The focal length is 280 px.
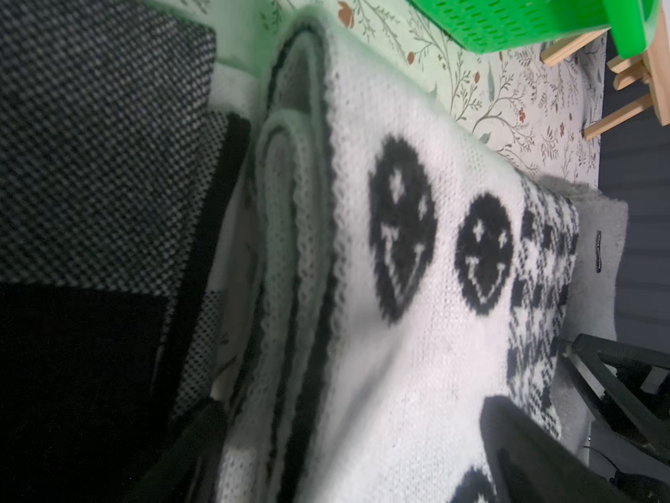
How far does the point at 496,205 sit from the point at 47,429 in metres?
0.193

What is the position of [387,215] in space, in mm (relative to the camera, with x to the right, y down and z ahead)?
(19, -12, 98)

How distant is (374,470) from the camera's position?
0.343ft

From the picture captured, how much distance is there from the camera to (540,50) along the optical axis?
0.293m

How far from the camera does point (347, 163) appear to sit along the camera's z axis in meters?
0.086

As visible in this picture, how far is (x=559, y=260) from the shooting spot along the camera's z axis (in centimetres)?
22.4

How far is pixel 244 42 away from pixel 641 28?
0.614 feet

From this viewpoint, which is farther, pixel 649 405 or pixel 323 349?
pixel 649 405

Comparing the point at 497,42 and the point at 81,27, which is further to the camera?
the point at 497,42

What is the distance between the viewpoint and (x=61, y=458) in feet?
0.257

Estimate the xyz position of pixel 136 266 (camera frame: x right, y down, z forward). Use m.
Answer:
(-0.056, 0.004, 0.084)

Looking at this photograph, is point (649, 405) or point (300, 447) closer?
point (300, 447)

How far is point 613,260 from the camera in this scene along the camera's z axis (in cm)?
36.5

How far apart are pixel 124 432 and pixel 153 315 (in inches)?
1.28

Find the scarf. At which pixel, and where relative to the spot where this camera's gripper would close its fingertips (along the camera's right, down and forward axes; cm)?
[382, 348], offset (1.2, -1.7, 0.7)

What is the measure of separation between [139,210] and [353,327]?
2.80 inches

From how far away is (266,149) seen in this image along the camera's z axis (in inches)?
3.75

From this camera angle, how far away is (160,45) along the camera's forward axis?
0.282ft
